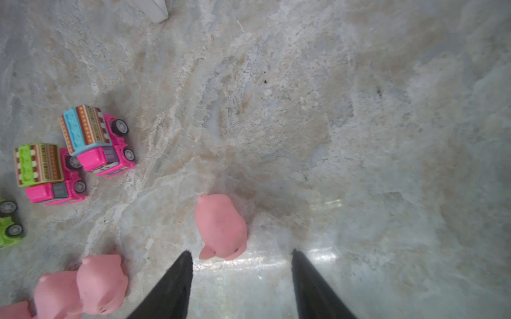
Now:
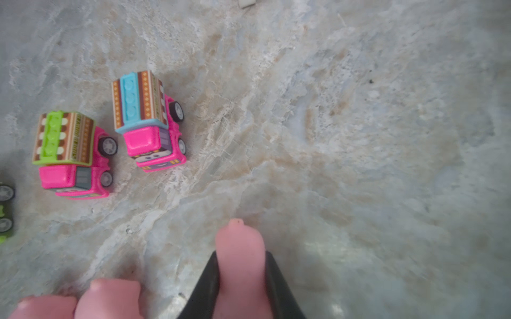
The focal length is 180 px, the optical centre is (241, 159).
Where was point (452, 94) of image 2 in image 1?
[324, 86]
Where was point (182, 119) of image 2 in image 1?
[126, 131]
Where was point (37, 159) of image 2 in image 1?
[20, 183]
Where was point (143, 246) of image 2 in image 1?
[118, 230]
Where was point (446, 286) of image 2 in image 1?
[317, 228]
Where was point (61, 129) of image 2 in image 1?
[32, 159]
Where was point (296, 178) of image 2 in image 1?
[216, 167]
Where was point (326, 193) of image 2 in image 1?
[238, 176]
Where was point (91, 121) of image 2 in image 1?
[54, 146]
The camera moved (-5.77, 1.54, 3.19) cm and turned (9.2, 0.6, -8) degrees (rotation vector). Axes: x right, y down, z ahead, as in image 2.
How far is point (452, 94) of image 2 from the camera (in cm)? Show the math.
Match in image 1: (324, 86)
Lens distortion: small
Corrected for the turn = (324, 86) rotated by (-9.2, -0.6, 8) degrees = (325, 129)
Parallax in x = 325 − 452 = -127 px
Pixels from centre = 325 − 241 = 84 px
Depth = (focal length × move right − pixels from centre × move ahead) ÷ parallax = (180 × (-5.77) − 84 × 3.19) ÷ (-127) = (-1038.6 − 267.96) ÷ (-127) = -1306.56 ÷ (-127) = 10.3 cm
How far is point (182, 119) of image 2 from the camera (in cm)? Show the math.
Match in image 1: (126, 131)
Lens distortion: small
Corrected for the turn = (126, 131) rotated by (-9.2, -0.6, 8) degrees = (129, 144)
Parallax in x = 129 − 182 = -53 px
Pixels from centre = 129 − 241 = -112 px
Depth = (focal length × move right − pixels from centre × move ahead) ÷ parallax = (180 × (-5.77) − (-112) × 3.19) ÷ (-53) = (-1038.6 − (-357.28)) ÷ (-53) = -681.32 ÷ (-53) = 12.9 cm
